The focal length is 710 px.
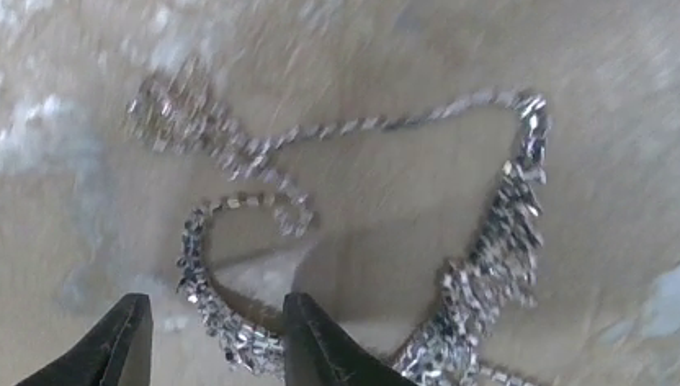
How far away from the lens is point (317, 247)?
5.67 inches

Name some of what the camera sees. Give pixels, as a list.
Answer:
- silvery glittering chain (483, 249)

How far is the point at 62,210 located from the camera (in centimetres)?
15.0

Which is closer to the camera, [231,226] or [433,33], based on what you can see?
[433,33]

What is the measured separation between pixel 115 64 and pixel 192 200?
31 millimetres

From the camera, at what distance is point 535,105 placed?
0.126 meters

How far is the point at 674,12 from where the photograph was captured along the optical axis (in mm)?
117

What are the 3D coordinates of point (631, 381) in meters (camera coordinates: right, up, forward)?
(0.056, -0.037, 0.146)

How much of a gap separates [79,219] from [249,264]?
0.129 feet

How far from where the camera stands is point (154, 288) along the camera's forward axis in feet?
0.509

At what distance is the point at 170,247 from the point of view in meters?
0.150

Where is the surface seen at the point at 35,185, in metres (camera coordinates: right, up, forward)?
(-0.067, 0.002, 0.148)

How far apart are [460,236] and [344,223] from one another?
0.072 ft

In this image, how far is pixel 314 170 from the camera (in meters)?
0.137

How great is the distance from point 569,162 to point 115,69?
0.276ft

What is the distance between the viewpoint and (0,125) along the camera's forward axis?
0.143 meters
